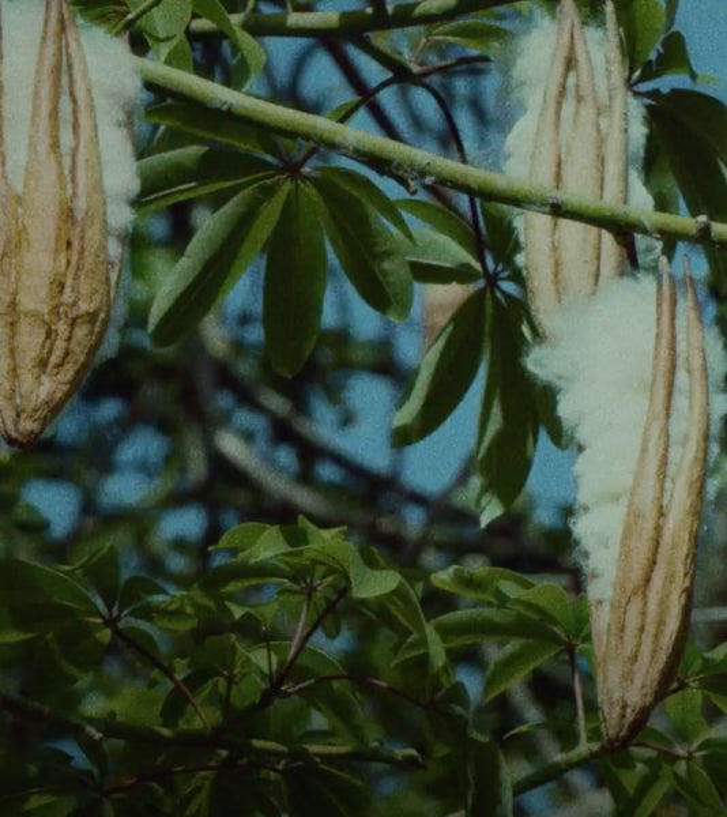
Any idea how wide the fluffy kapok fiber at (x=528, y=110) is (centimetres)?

approximately 5.0 centimetres

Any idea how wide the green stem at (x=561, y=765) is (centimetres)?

approximately 0.7 centimetres

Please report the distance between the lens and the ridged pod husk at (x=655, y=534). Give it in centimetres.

approximately 83.5 centimetres

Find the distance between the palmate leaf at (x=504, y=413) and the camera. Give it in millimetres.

approximately 1179 millimetres

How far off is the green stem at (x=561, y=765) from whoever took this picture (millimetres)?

approximately 1036 millimetres

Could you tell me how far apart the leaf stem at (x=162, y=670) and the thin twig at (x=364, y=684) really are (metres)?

approximately 0.083 metres

